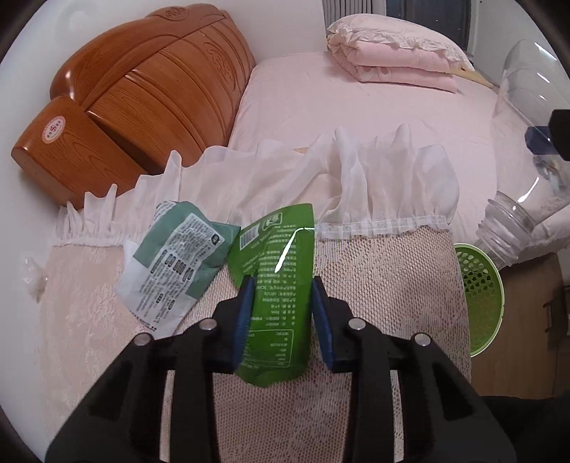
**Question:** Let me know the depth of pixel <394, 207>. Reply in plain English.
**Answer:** Looking through the camera, pixel <394, 207> is about 145 mm away.

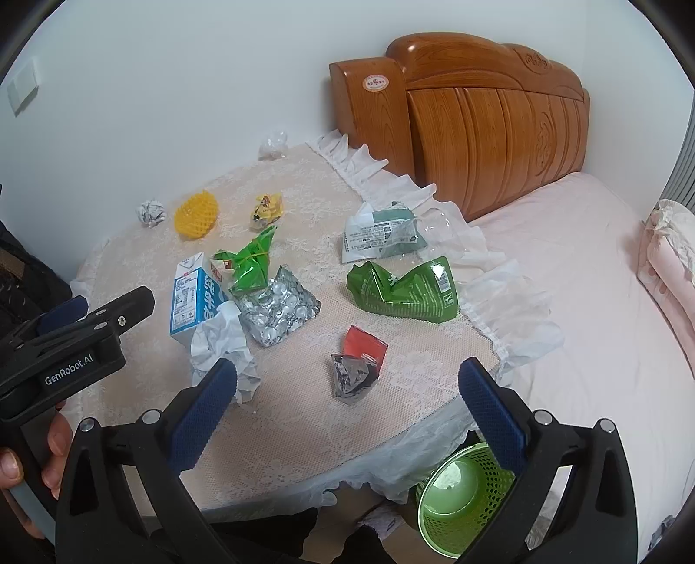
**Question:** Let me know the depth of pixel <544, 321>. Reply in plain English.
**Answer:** Looking through the camera, pixel <544, 321> is about 239 mm away.

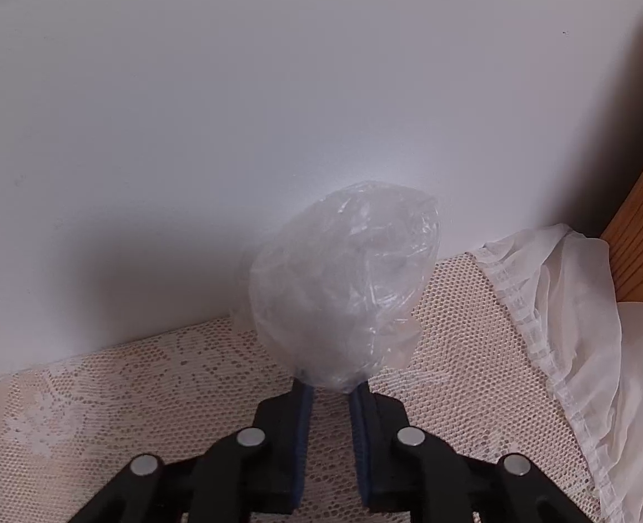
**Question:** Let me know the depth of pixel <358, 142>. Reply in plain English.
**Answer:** Looking through the camera, pixel <358, 142> is about 90 mm away.

